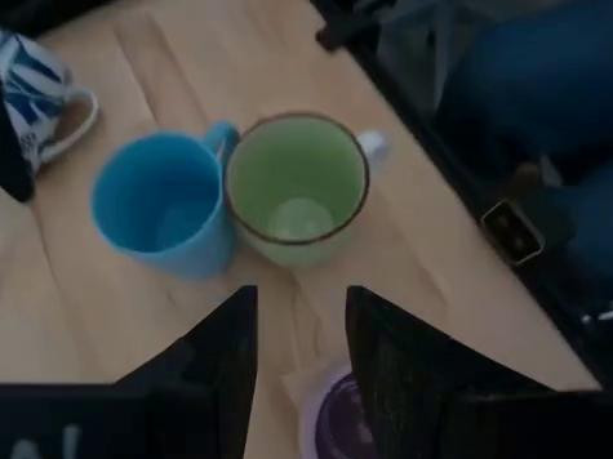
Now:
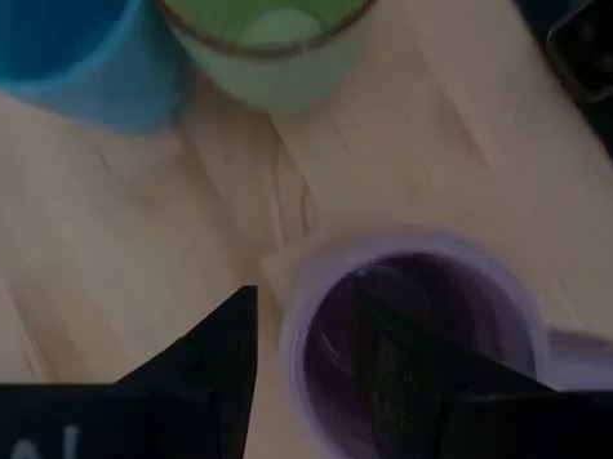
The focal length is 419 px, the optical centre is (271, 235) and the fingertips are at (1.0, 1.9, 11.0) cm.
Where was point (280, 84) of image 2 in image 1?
[301, 253]
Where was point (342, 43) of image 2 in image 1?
[343, 232]
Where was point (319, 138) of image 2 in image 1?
[326, 285]
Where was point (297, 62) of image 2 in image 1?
[314, 246]
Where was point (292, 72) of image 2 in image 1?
[310, 250]
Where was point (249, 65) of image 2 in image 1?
[284, 247]
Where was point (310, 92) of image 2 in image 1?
[321, 257]
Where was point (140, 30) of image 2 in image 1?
[216, 225]
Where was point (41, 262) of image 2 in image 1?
[110, 360]
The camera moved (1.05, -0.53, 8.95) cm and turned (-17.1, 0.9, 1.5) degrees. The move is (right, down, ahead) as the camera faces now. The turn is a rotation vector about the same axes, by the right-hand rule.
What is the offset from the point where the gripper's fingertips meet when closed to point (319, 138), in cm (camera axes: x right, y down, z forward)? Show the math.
In image 1: (326, 285)
Lens distortion: small
With the camera's turn undone = (326, 285) rotated by (17.1, -0.9, -1.5) degrees = (319, 158)
Shift in y = 158 − 138 = 20 px
Pixels from centre = 158 − 235 = -77 px
Depth = (focal length × move down − pixels from centre × move ahead) / shift = (419 × (-0.53) − (-77) × 8.95) / 20 = (-222.07 − (-689.15)) / 20 = 467.08 / 20 = 23.4 cm
Right of the camera = (x − centre x) × depth / focal length = (319 − 271) × 23.4 / 419 = 2.7 cm
Down from the camera = (y − centre y) × depth / focal length = (138 − 235) × 23.4 / 419 = -5.4 cm
Offset = (right, down, depth) − fingertips = (2.7, -5.4, 23.4) − (1.0, 1.9, 11.0) = (1.7, -7.3, 12.4) cm
Would closing now pinch that exact spot? no
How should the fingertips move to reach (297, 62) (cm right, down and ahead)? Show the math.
In image 1: (314, 246)
Lens distortion: small
With the camera's turn undone = (314, 246) rotated by (17.1, -0.9, -1.5) degrees = (307, 117)
Shift in y = 117 − 62 = 55 px
Pixels from centre = 117 − 235 = -118 px
Depth = (focal length × move down − pixels from centre × move ahead) / shift = (419 × (-0.53) − (-118) × 8.95) / 55 = (-222.07 − (-1056.1)) / 55 = 834.03 / 55 = 15.2 cm
Right of the camera = (x − centre x) × depth / focal length = (297 − 271) × 15.2 / 419 = 0.9 cm
Down from the camera = (y − centre y) × depth / focal length = (62 − 235) × 15.2 / 419 = -6.3 cm
Offset = (right, down, depth) − fingertips = (0.9, -6.3, 15.2) − (1.0, 1.9, 11.0) = (-0.1, -8.2, 4.2) cm
Would closing now pinch that exact spot? no
